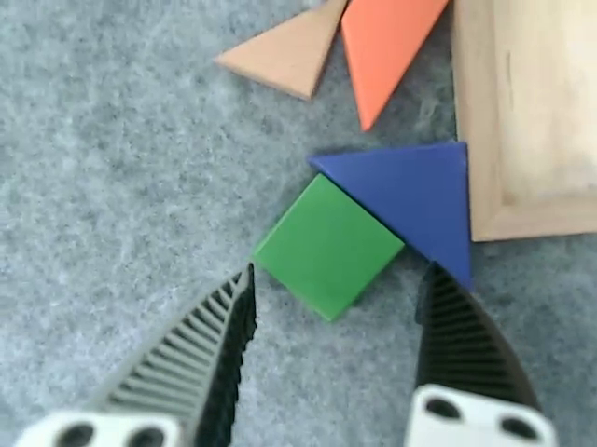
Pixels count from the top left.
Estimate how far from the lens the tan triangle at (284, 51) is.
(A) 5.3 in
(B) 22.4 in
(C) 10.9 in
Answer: A
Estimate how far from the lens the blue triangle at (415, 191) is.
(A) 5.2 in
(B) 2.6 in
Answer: A
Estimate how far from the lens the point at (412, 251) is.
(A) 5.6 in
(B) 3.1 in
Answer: A
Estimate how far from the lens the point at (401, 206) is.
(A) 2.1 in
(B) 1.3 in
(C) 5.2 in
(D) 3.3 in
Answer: C
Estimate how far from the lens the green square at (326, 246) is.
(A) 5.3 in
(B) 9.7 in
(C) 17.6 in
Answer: A
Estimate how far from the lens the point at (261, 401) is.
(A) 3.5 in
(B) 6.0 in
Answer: B
